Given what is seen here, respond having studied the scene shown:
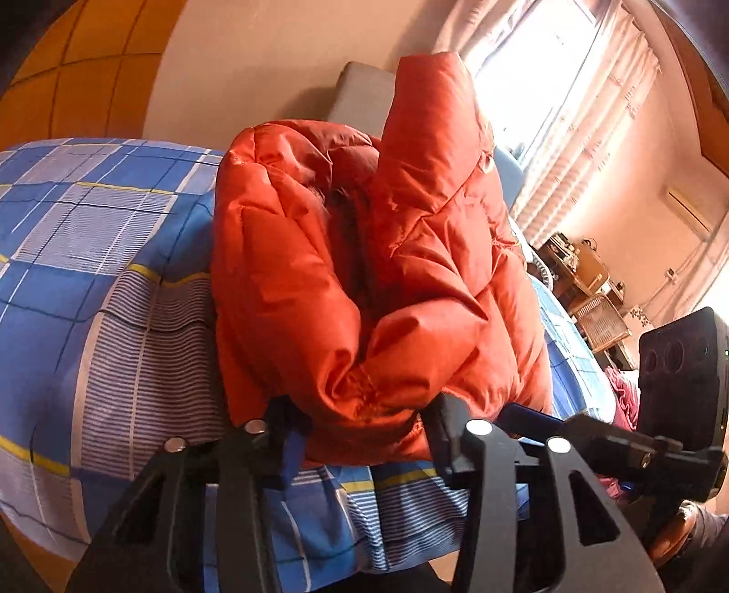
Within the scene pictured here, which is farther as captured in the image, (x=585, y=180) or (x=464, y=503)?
(x=585, y=180)

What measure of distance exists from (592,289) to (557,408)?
194.5 cm

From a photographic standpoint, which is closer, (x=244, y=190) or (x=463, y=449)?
(x=463, y=449)

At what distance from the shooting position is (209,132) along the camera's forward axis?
105.3 centimetres

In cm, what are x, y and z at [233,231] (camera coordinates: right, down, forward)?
(-5.5, -3.1, 10.7)

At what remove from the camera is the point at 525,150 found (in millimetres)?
1218

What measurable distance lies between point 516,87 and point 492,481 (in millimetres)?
1744

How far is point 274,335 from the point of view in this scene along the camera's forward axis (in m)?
0.091

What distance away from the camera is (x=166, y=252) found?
18.7 centimetres

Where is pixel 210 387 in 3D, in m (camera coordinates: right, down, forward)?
(-0.088, 0.047, 0.139)

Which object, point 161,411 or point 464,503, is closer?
point 161,411

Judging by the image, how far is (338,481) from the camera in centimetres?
14.4

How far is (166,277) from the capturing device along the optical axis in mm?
177

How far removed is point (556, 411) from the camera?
1.014 feet

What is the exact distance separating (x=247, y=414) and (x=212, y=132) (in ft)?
4.863

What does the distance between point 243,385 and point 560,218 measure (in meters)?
1.967

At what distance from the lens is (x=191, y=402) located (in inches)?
5.14

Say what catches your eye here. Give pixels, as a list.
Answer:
- bed [114,297]
- orange puffer jacket [364,283]
